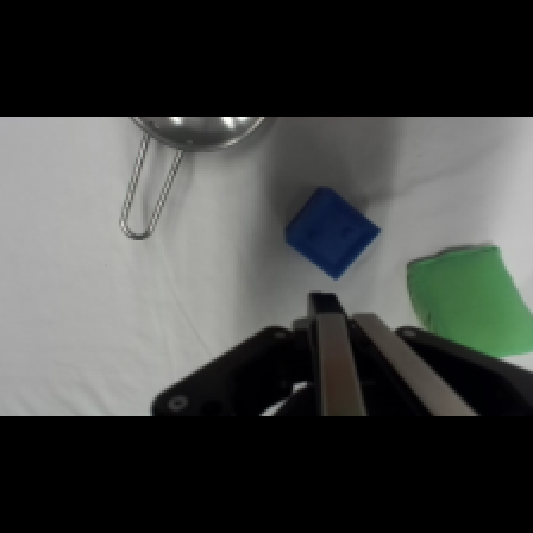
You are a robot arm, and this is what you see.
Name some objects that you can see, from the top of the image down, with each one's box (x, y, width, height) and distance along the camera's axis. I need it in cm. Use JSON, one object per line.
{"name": "blue cube", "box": [286, 188, 95, 90], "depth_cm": 23.2}
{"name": "green cloth", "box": [409, 247, 124, 110], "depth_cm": 26.0}

